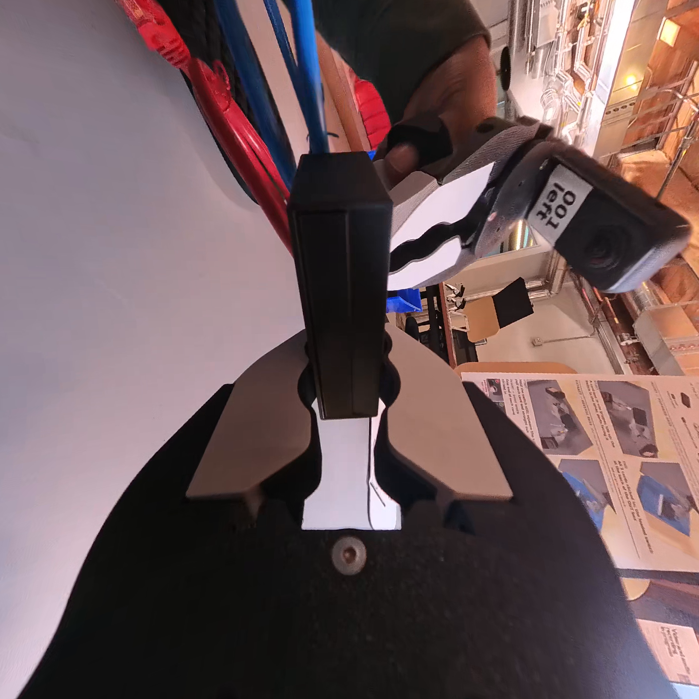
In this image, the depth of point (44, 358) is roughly 129 mm.
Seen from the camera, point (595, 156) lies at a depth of 3462 mm.
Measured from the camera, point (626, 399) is 496 mm away.
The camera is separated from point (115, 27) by 183 mm.
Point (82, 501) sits 134 mm from the camera.
